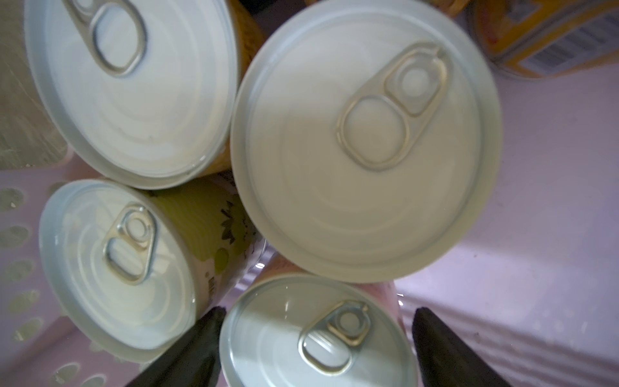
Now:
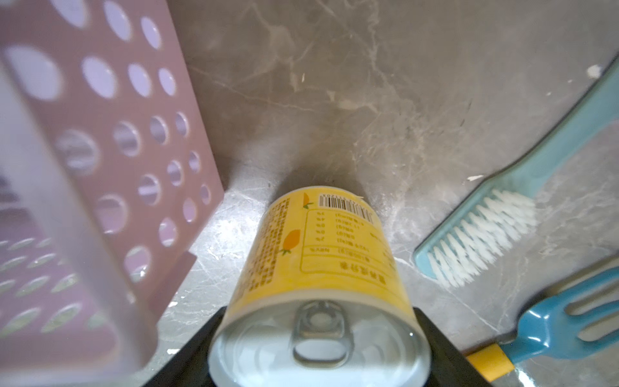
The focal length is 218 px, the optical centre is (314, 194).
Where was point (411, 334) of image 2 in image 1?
moved
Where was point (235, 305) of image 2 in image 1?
moved
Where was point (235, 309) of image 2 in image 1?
moved
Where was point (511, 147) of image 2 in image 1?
out of view
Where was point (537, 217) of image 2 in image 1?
out of view
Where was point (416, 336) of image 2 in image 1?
moved
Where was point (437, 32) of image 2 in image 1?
out of view
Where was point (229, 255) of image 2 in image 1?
out of view
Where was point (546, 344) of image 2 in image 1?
out of view
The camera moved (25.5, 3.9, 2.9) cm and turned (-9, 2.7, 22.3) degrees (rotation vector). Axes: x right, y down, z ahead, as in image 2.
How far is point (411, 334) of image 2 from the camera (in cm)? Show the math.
In image 1: it moved, so can't triangulate
Depth by eye ≈ 6.7 cm
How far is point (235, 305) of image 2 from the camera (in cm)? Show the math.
In image 1: it moved, so can't triangulate
Depth by eye ≈ 6.8 cm
